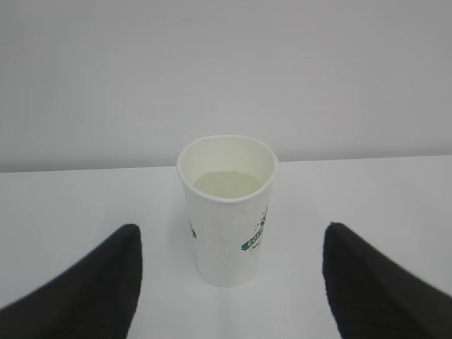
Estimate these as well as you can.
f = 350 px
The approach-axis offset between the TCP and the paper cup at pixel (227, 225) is 0.115 m.
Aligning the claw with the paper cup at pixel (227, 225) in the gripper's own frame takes 0.002 m left and 0.063 m down.
